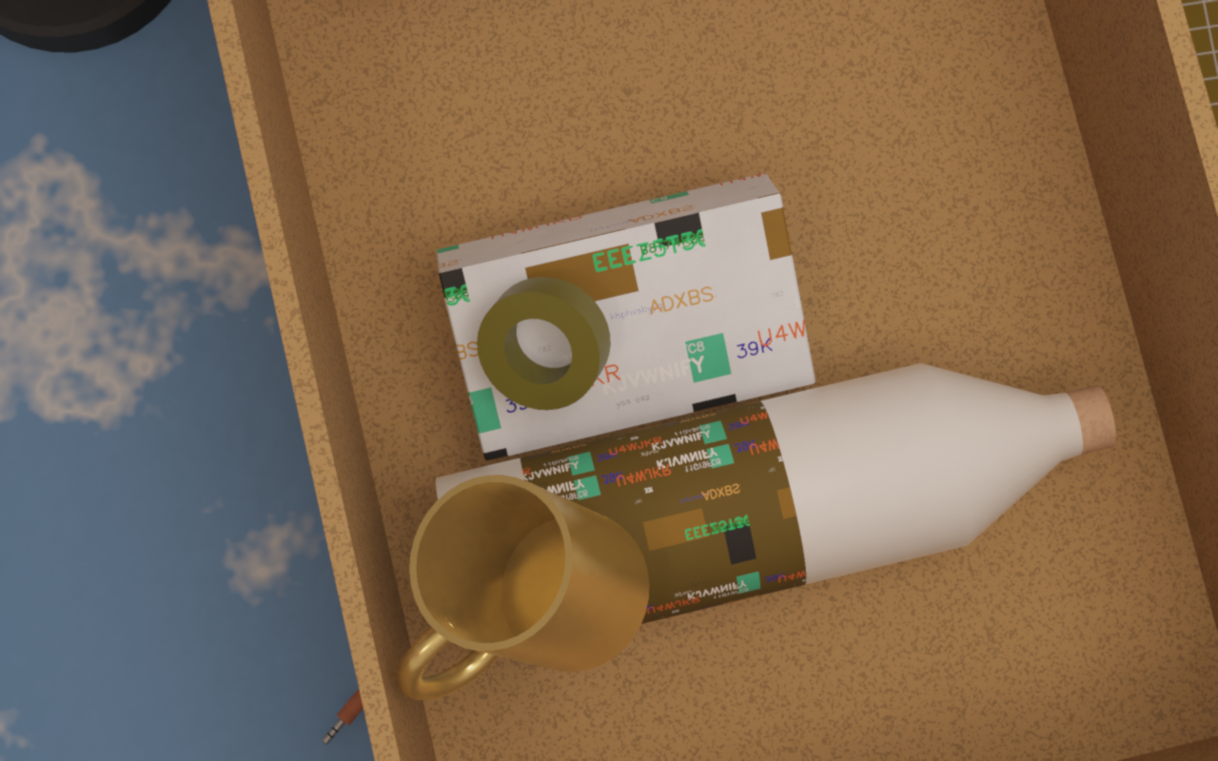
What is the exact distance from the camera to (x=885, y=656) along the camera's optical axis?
1.037 metres

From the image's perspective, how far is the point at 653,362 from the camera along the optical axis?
39.73 inches

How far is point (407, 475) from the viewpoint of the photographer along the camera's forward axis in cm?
104.9

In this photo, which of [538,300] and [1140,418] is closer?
[538,300]

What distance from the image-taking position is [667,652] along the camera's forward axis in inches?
40.85

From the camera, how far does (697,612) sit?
3.413ft

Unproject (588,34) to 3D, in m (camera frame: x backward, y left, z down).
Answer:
(-1.079, 0.010, -0.174)

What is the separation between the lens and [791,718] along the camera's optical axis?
3.390 ft

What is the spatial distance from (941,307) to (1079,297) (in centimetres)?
6.8

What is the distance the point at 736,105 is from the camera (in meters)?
1.074

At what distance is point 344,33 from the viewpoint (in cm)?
107.9

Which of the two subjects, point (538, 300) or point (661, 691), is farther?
point (661, 691)

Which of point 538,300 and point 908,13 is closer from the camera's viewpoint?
point 538,300

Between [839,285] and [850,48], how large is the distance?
0.121m

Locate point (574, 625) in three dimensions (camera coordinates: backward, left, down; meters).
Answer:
(-0.868, 0.014, 0.099)

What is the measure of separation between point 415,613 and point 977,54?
1.291ft

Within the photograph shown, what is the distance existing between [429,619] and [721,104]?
1.118 ft
